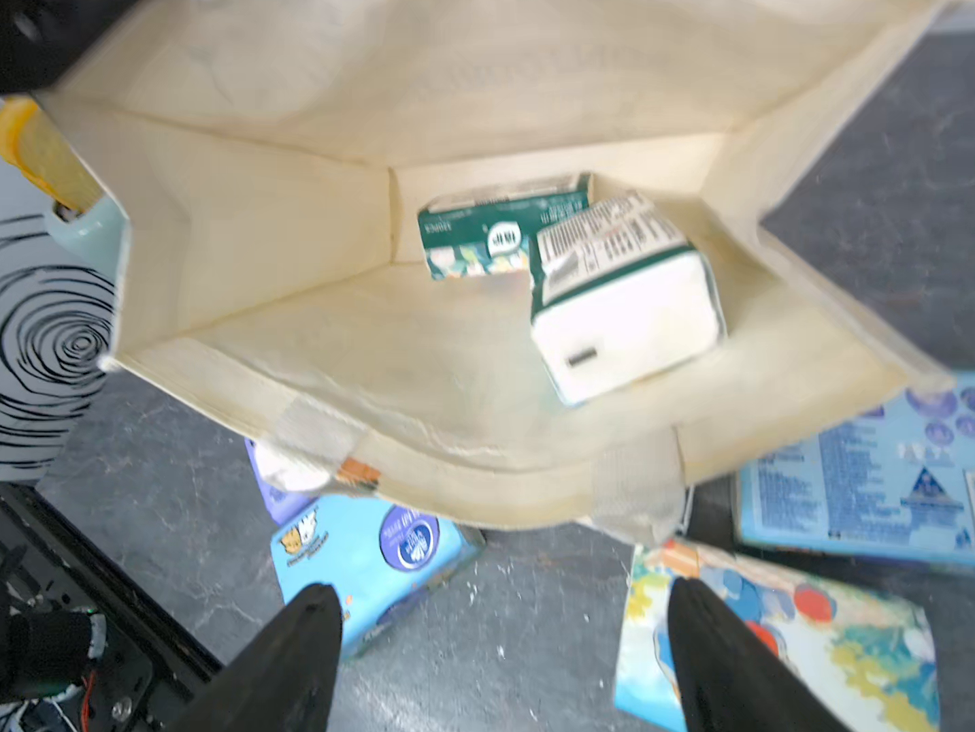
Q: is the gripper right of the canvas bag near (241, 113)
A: Yes.
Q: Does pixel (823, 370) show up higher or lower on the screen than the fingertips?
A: Higher.
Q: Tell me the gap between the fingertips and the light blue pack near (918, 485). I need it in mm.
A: 259 mm.
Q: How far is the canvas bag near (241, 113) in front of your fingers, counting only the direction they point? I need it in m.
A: 0.225 m.
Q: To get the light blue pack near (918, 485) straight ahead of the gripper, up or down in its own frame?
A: Down.
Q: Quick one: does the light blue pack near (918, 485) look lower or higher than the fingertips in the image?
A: Higher.
